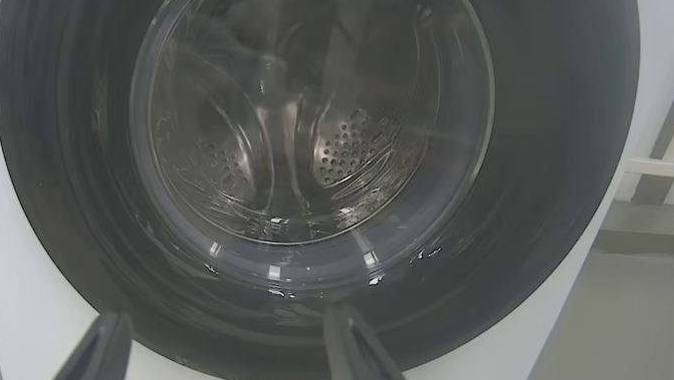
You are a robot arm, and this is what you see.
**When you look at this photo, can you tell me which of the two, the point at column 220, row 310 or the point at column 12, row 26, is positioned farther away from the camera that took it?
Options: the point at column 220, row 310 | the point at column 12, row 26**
the point at column 220, row 310

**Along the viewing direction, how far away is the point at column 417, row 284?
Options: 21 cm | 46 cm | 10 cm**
46 cm

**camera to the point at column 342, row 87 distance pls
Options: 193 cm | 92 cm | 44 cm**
44 cm

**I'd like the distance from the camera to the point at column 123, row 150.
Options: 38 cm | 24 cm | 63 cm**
38 cm

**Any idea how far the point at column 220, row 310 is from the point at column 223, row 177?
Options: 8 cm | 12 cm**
12 cm

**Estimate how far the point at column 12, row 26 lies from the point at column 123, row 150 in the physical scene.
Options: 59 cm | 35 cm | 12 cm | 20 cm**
12 cm

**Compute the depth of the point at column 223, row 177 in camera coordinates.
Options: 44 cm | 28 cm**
44 cm

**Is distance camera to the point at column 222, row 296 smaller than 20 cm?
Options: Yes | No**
No

